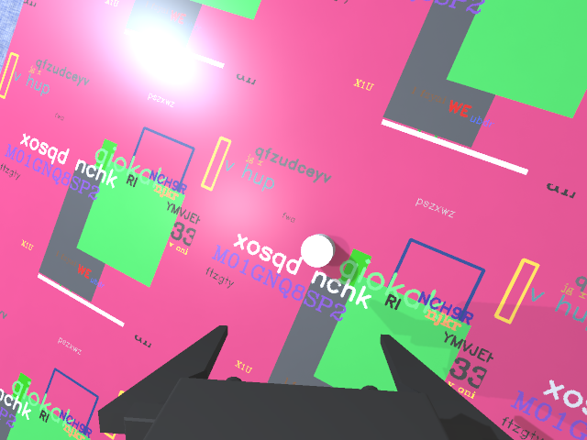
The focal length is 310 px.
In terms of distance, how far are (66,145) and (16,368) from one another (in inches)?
9.48

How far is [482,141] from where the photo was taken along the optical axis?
232mm

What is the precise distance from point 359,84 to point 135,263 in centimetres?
26.0

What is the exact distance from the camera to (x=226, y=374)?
274mm

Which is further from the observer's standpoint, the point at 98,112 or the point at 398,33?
the point at 98,112

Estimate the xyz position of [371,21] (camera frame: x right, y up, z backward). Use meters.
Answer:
(0.064, 0.161, -0.249)

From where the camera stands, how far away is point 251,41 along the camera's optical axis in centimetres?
27.0

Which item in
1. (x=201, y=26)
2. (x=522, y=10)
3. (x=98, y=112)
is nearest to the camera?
(x=522, y=10)

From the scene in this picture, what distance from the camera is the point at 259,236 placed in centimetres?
26.8

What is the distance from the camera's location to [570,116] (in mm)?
220

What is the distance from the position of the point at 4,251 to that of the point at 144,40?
266 millimetres

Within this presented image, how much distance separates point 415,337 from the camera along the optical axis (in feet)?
0.79

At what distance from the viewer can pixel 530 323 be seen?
22.5 cm

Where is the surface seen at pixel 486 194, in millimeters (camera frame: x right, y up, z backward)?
(145, 19, -231)

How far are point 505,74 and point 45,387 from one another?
1.664 ft

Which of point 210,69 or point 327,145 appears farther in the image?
point 210,69

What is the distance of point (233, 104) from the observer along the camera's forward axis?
0.898 ft
